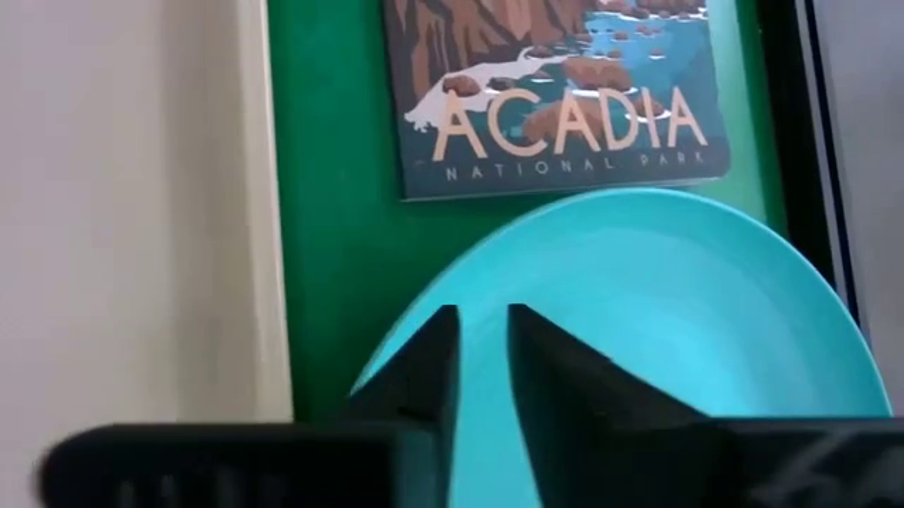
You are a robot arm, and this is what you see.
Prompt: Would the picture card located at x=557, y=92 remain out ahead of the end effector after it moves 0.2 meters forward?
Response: No.

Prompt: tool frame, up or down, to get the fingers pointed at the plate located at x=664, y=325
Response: Down.

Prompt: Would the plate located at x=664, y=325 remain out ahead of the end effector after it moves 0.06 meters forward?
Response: Yes.

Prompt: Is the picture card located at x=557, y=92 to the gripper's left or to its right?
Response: Right.

